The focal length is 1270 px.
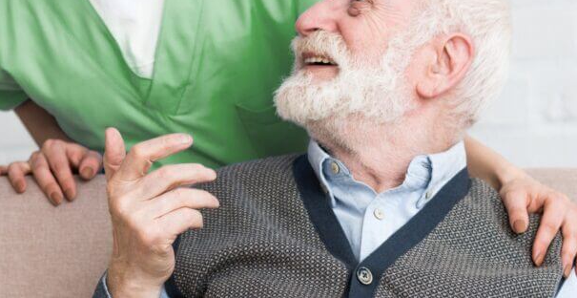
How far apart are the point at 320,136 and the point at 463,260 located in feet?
0.76

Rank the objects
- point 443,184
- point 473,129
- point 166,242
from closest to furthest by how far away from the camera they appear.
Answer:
point 166,242, point 443,184, point 473,129

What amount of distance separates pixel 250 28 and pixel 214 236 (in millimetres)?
345

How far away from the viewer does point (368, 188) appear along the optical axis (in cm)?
149

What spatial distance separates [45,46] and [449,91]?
55 cm

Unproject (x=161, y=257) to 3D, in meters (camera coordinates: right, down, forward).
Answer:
(-0.13, 0.11, 1.29)

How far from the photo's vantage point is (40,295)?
5.32ft

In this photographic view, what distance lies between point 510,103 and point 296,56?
855mm

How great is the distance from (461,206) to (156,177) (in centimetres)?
38

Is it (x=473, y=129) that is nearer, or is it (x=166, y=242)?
(x=166, y=242)

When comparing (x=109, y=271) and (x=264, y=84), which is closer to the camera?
(x=109, y=271)

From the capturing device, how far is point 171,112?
171 centimetres

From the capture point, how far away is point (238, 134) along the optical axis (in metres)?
1.74

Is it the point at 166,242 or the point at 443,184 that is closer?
the point at 166,242

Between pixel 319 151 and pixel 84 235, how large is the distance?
1.16ft

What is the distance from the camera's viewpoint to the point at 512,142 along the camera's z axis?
2.32 m

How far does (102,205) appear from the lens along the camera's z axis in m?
1.67

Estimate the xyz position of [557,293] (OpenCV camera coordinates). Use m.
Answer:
(0.29, 0.16, 1.42)

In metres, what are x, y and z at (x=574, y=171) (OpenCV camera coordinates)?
(0.37, 0.03, 1.72)

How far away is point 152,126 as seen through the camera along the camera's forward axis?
1.72 meters

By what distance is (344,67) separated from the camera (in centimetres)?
149

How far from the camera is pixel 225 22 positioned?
170 centimetres

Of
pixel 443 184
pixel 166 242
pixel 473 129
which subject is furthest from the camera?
pixel 473 129
